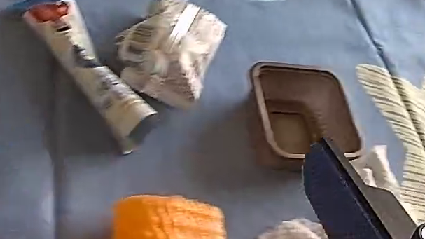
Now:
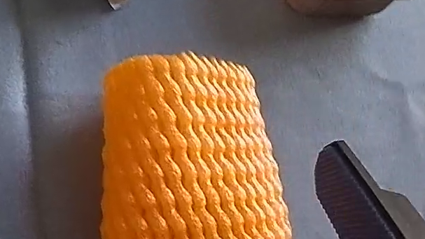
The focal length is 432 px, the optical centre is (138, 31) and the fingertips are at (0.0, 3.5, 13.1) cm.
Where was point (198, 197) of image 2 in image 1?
out of view
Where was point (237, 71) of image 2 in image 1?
[212, 210]
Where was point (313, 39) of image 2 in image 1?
[274, 188]
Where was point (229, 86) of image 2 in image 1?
[205, 221]
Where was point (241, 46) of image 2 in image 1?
[217, 192]
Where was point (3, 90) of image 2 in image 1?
[36, 202]
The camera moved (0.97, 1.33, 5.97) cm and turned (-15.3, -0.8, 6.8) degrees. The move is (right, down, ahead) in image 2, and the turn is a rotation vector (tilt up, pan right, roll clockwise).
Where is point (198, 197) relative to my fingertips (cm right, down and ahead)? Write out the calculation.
In image 1: out of view, so can't triangulate
Depth ≈ 11.2 cm
Right of the camera ≈ 1.7 cm
Down from the camera ≈ 4.6 cm
Offset = (right, down, depth) - fingertips = (1.7, 4.6, 11.2) - (0.0, 3.5, 13.1) = (1.7, 1.1, -1.9) cm
Between the fingers? yes
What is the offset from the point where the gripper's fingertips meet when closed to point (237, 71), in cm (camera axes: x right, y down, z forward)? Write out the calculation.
In image 1: (212, 210)
Lens distortion: too large to triangulate
Depth ≈ 14.1 cm
Right of the camera = (x - centre x) × depth / focal length = (237 - 138) × 14.1 / 432 = 3.2 cm
Down from the camera = (y - centre y) × depth / focal length = (71 - 31) × 14.1 / 432 = 1.3 cm
Offset = (right, down, depth) - fingertips = (3.2, 1.3, 14.1) - (0.0, 3.5, 13.1) = (3.2, -2.2, 1.0) cm
Between the fingers? no
